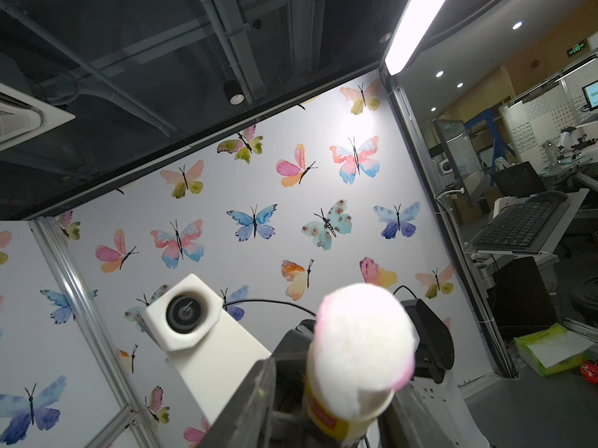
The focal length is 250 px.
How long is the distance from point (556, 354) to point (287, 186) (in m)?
0.882

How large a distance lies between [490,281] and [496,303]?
0.160 m

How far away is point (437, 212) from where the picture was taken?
2.384 feet

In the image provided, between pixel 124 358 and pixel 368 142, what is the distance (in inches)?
36.57

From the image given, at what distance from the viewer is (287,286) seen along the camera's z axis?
2.497 ft

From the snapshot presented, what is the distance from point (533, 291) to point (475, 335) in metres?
0.234

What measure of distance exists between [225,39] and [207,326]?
103.60 inches

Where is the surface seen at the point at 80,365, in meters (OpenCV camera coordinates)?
(-0.561, 0.343, 0.698)

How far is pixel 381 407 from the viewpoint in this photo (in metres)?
0.061

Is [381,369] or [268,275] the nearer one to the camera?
[381,369]

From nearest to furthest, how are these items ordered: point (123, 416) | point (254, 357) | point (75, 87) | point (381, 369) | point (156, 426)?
point (381, 369), point (254, 357), point (123, 416), point (156, 426), point (75, 87)

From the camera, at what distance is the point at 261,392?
0.080 metres

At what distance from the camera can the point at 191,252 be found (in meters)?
0.760

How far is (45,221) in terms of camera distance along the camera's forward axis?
74.3 cm

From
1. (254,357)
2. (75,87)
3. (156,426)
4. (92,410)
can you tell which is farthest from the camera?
(75,87)

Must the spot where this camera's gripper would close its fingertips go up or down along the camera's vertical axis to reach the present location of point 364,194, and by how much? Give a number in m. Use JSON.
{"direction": "up", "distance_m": 0.135}

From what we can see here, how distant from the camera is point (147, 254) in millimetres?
761

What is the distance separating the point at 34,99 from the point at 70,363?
1944mm

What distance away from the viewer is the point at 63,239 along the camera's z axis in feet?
2.491

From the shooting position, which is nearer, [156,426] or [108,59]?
[156,426]

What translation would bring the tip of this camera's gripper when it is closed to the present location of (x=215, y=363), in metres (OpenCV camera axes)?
(-0.053, 0.017, 0.042)

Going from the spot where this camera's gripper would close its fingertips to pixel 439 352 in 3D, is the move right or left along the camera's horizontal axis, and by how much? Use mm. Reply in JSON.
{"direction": "right", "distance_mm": 184}

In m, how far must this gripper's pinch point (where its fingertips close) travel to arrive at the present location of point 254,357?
0.069

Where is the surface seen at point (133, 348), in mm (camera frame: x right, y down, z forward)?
(-475, 338, 770)

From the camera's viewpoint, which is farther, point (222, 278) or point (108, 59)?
point (108, 59)

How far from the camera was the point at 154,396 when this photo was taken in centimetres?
77.5

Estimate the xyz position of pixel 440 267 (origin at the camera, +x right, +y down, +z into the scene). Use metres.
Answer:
(0.446, 0.129, 0.747)
